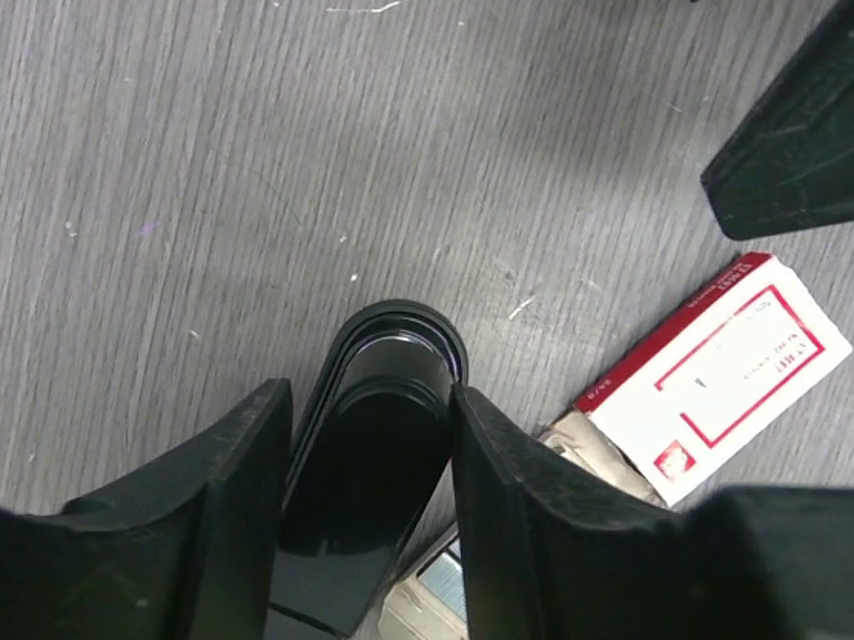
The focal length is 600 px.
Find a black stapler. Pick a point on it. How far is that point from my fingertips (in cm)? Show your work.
Where the fingertips would meet: pixel (365, 393), depth ≈ 14.9 cm
Black stapler: pixel (375, 468), depth ≈ 12.3 cm
Forward = object depth - fingertip depth = 12.3 - 14.9 = -2.6 cm
Right of the fingertips ≈ 0.2 cm
Down from the fingertips ≈ 1.3 cm
Total distance = sqrt(forward^2 + right^2 + down^2) = sqrt((-2.6)^2 + 0.2^2 + 1.3^2) = 2.9 cm
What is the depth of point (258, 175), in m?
0.176
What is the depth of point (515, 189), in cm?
17.6
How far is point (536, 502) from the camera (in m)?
0.075
